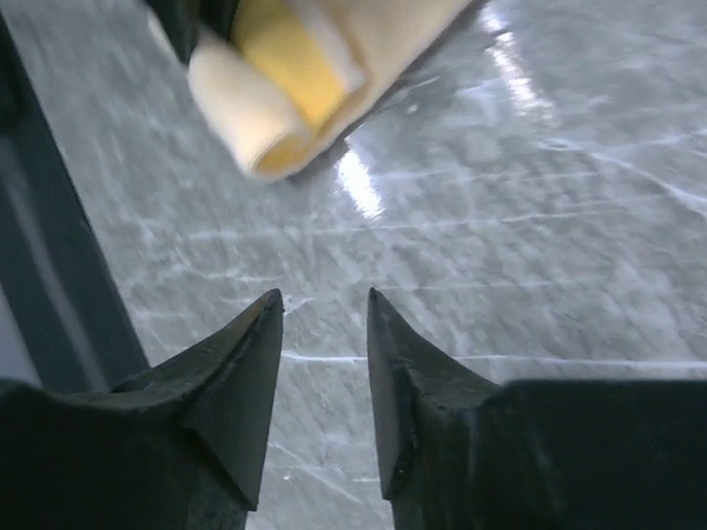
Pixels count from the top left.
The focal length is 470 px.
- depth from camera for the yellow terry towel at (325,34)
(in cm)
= 25.5
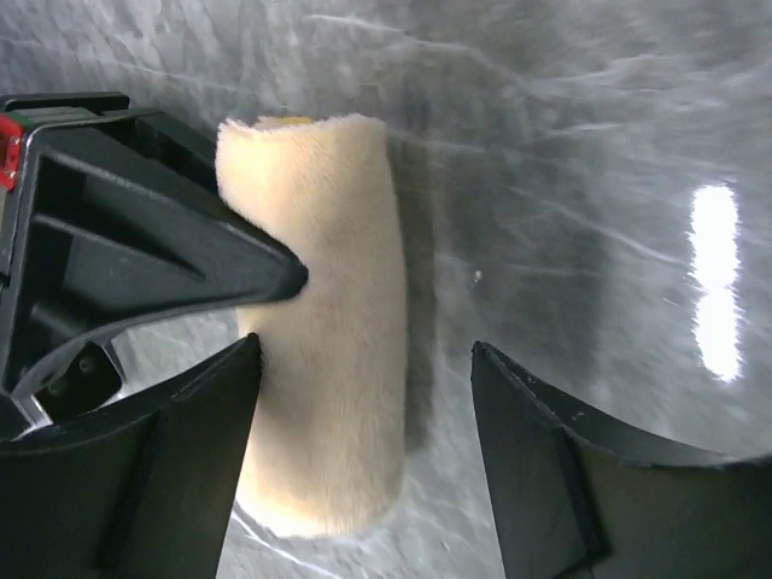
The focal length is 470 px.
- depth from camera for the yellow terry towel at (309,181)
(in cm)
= 12.8
